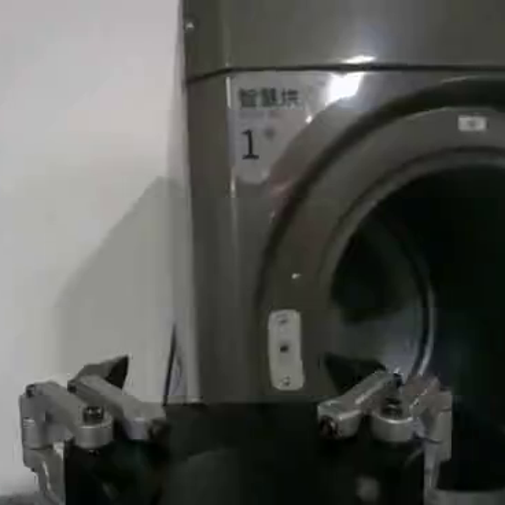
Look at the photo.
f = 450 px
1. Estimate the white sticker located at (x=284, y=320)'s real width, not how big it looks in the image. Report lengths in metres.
0.036
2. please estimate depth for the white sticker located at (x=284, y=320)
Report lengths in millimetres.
484
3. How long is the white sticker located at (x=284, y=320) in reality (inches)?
3.3
